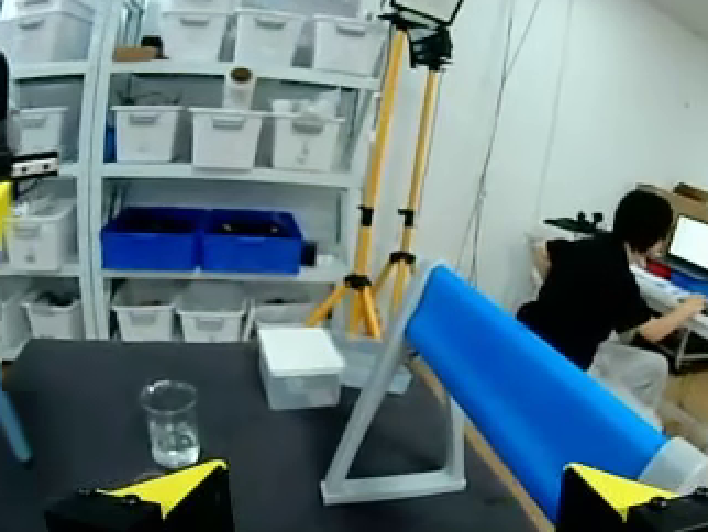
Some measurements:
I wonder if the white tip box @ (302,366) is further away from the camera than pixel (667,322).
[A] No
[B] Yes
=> A
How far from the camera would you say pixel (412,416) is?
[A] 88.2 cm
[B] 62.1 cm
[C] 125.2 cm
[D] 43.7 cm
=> B
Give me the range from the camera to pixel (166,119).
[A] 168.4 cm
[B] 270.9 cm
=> A
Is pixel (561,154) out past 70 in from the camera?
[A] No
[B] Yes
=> B
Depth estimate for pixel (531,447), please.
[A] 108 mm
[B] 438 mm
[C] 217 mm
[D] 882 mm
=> C
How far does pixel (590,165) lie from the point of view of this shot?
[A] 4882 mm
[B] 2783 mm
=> B
